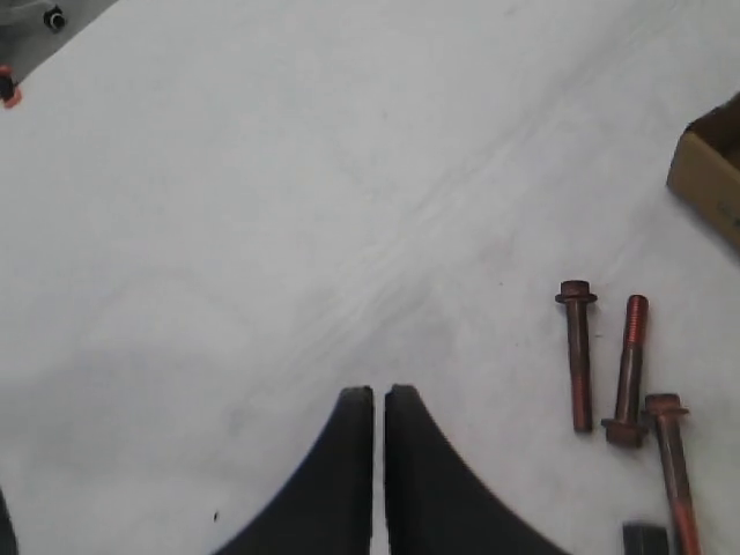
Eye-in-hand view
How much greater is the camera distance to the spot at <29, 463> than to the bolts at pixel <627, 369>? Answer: 9.1 centimetres
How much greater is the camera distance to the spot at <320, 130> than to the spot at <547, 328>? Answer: 10.2 centimetres
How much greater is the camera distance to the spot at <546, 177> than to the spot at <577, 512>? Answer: 7.1 centimetres
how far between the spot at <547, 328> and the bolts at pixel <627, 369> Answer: 4.4 centimetres
